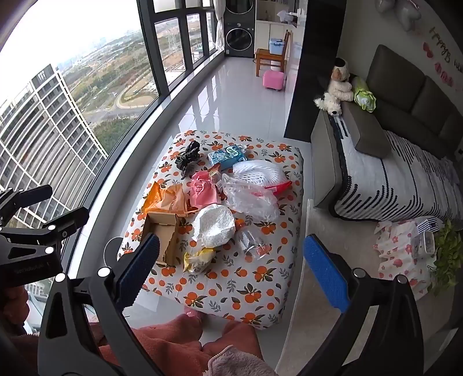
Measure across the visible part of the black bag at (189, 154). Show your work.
True size: about 11.6 cm
Opposite edges: (178, 169), (199, 143)
Size in pixels = sqrt((199 - 178)^2 + (169 - 143)^2) = 33 px
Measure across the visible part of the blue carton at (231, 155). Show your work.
True size: about 12.5 cm
Opposite edges: (210, 163), (244, 151)
Size in pixels = sqrt((244 - 210)^2 + (163 - 151)^2) = 36 px
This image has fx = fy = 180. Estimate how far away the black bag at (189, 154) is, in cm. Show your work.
Distance from the camera = focal length * true size / size in pixels = 180 * 11.6 / 33 = 63.3 cm
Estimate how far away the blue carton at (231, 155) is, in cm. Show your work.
Distance from the camera = focal length * true size / size in pixels = 180 * 12.5 / 36 = 62.5 cm
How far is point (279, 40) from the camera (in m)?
1.786
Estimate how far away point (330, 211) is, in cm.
104.3
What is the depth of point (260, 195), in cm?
44.1
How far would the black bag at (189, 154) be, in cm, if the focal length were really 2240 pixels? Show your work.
Distance from the camera = focal length * true size / size in pixels = 2240 * 11.6 / 33 = 787.4 cm
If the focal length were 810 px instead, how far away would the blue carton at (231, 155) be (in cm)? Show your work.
Distance from the camera = focal length * true size / size in pixels = 810 * 12.5 / 36 = 281.2 cm
